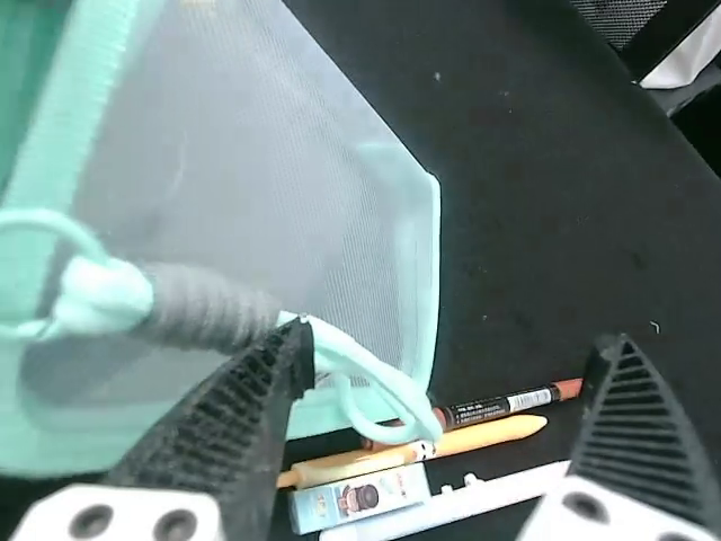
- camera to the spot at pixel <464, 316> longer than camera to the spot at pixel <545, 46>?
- nope
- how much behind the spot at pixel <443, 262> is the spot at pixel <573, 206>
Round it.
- roughly 0.05 meters
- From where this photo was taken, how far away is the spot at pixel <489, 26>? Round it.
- roughly 0.41 meters
